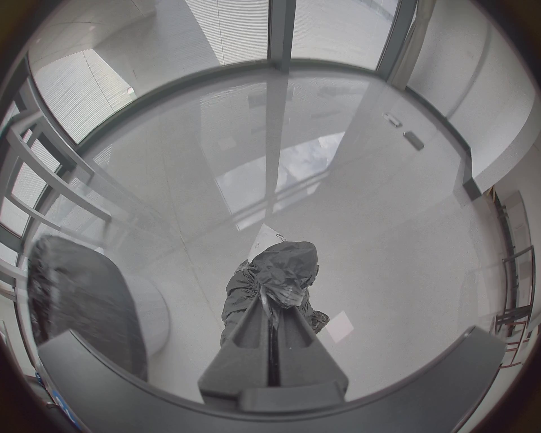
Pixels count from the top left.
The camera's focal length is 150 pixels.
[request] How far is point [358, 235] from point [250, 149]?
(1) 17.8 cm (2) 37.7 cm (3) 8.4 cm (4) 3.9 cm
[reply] 2
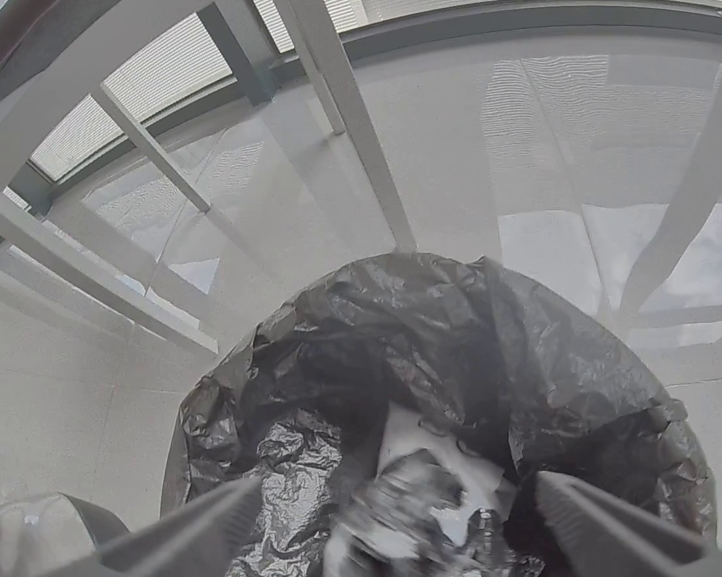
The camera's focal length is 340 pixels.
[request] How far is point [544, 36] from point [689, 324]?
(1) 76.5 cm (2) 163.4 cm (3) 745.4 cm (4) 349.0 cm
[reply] 1
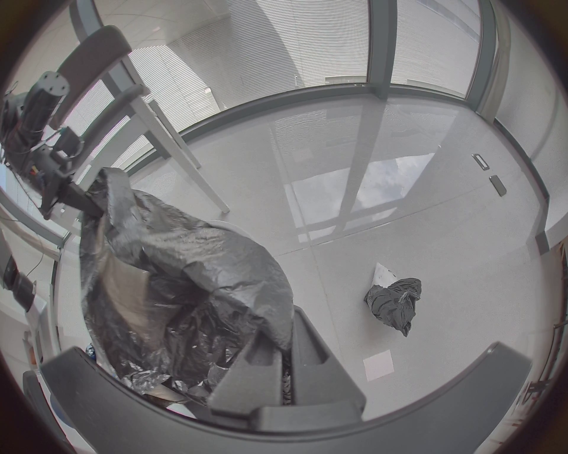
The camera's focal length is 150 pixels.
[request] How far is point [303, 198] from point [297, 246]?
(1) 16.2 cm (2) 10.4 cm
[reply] 1
